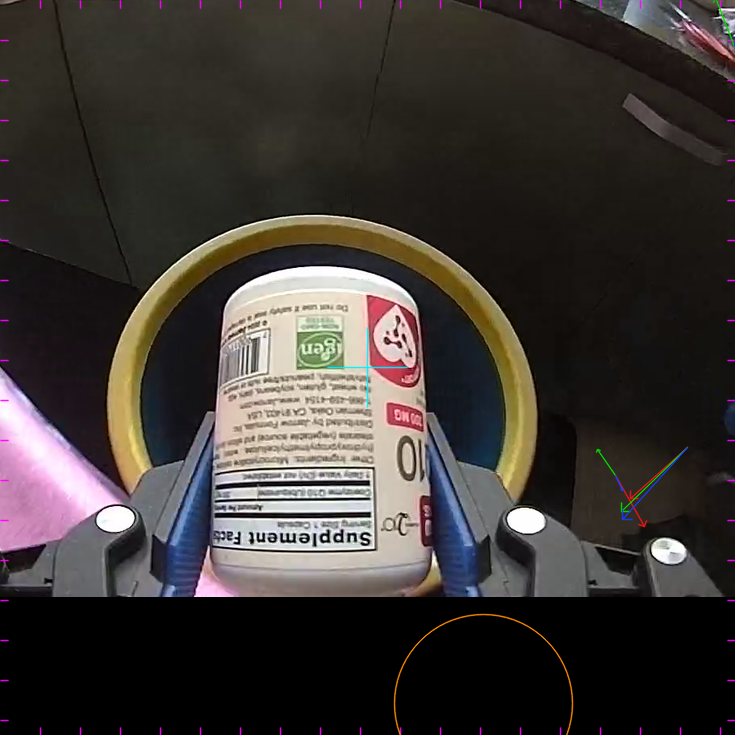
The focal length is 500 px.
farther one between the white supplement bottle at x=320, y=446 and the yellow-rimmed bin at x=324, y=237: the yellow-rimmed bin
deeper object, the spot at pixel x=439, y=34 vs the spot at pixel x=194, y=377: the spot at pixel x=439, y=34
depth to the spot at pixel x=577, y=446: 36.8 inches
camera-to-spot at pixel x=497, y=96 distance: 17.5 inches
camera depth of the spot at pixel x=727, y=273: 20.9 inches
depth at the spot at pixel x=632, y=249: 21.7 inches
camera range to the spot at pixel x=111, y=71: 19.8 inches
